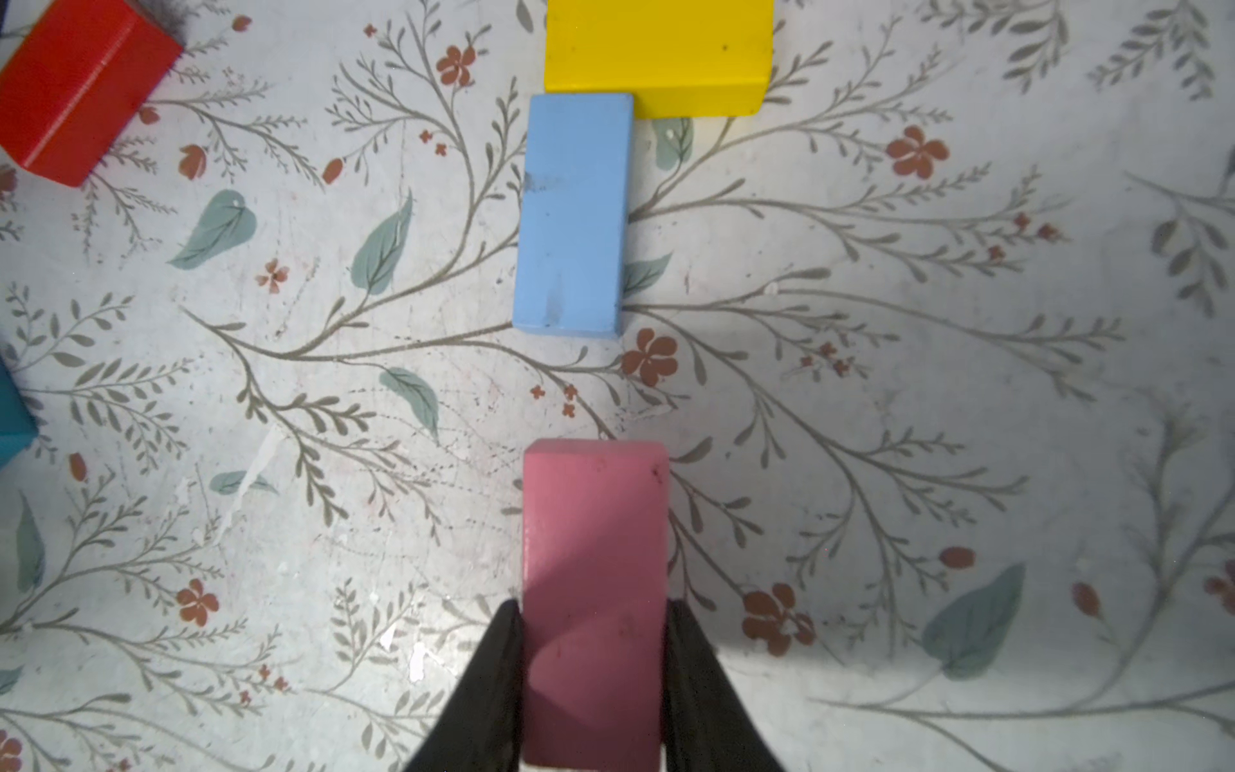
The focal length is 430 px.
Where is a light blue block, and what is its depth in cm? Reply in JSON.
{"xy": [575, 213], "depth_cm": 11.6}
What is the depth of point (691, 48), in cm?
11.5
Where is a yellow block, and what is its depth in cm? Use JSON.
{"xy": [659, 53], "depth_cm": 11.6}
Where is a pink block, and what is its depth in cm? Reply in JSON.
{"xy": [594, 521], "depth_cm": 8.5}
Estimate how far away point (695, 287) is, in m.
0.13
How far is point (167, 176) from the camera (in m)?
0.15
